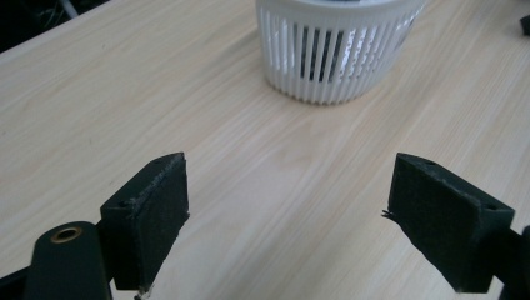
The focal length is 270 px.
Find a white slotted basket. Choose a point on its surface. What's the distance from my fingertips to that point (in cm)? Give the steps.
Where the fingertips would meet: at (288, 168), depth: about 11.4 cm
White slotted basket: at (331, 40), depth: about 19.0 cm
Ahead = object depth - fingertip depth = 19.0 - 11.4 = 7.6 cm
Right of the fingertips: about 3.7 cm
Down from the fingertips: about -8.5 cm
Total distance = sqrt(ahead^2 + right^2 + down^2) = sqrt(7.6^2 + 3.7^2 + (-8.5)^2) = 12.0 cm
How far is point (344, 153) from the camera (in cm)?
22.8
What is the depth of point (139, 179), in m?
0.078
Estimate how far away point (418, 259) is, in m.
0.183
